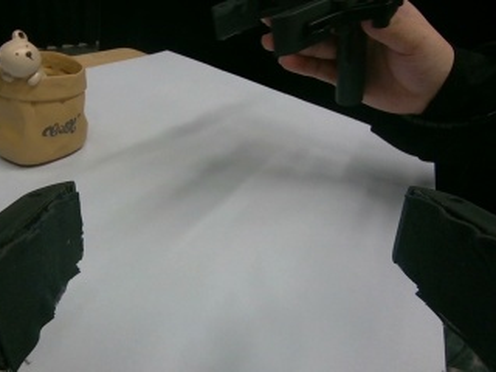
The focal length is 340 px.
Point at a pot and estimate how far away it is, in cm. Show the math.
Pixel: (36, 109)
Edge pixels: (33, 43), (37, 164)
Apparent size = sqrt((37 - 33)^2 + (164 - 43)^2) = 121 px
Actual size: about 9.7 cm
Distance from the camera = focal length * actual size / apparent size = 340 * 9.7 / 121 = 27.3 cm
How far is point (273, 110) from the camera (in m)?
0.521
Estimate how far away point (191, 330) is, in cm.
19.8
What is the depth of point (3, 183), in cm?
26.8
